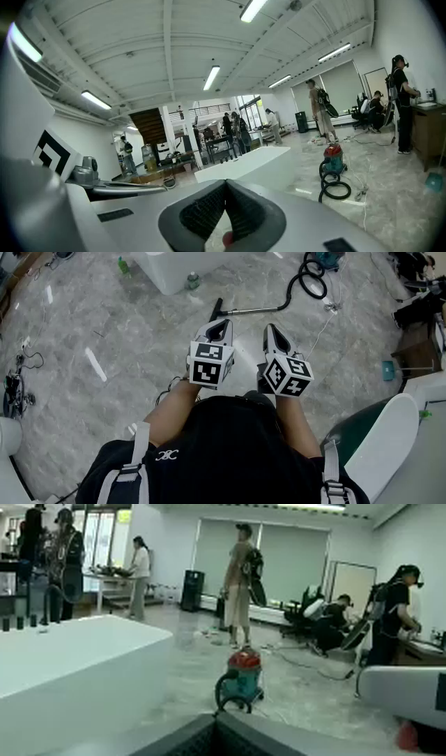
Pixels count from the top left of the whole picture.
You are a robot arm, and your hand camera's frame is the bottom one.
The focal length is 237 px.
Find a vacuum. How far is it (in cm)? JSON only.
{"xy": [241, 678], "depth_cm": 205.4}
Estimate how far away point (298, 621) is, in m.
4.659
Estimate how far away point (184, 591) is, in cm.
566.5
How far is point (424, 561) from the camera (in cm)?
274.3
